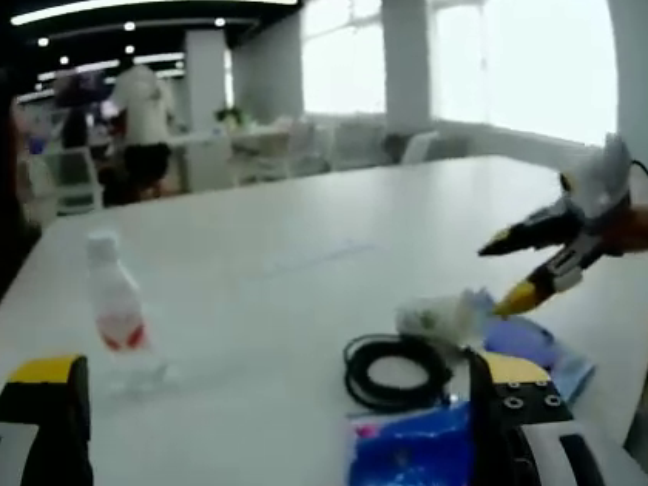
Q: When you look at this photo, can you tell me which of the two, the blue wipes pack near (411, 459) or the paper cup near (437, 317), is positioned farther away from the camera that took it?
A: The paper cup
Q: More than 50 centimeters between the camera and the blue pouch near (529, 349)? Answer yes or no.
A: No
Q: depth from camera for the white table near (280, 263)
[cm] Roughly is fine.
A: ~58 centimeters
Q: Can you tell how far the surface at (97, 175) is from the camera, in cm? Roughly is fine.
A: ~201 centimeters
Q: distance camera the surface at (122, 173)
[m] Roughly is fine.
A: ~2.17 meters
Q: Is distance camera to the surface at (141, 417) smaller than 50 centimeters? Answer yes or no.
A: Yes
